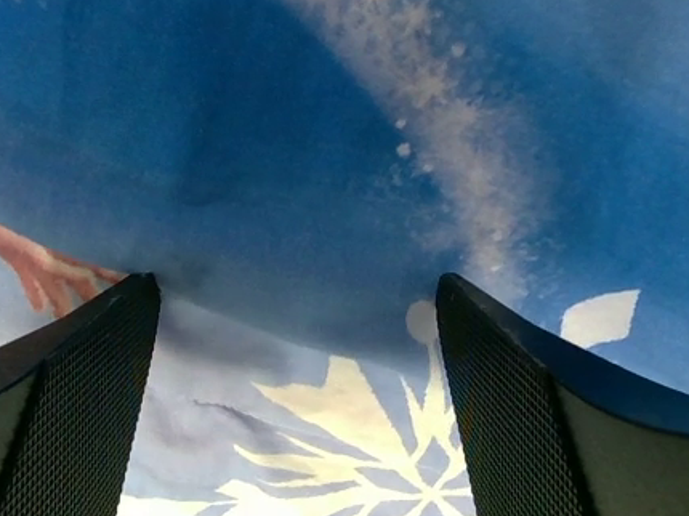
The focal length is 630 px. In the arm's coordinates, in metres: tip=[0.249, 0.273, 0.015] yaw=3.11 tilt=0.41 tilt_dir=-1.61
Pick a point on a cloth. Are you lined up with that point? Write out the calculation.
Cloth: at (297, 72)
Where the gripper would land: (293, 285)
Error right in the image ~ 0.001 m
Error up in the image ~ 0.053 m
Image right, in the arm's axes = (cos(yaw), sin(yaw)) = (cos(3.11), sin(3.11)) = (-1.000, 0.032)
Image up, in the arm's axes = (-sin(yaw), cos(yaw)) = (-0.032, -1.000)
Move = error right * image right + error up * image up = 0.001 * (-1.000, 0.032) + 0.053 * (-0.032, -1.000) = (-0.003, -0.053) m
Target = tip + move = (0.249, 0.273) + (-0.003, -0.053) = (0.246, 0.220) m
Length of the move = sqrt((-0.003)**2 + (-0.053)**2) = 0.053 m
Lined up (within 0.02 m)? 0.053 >= 0.02, so no
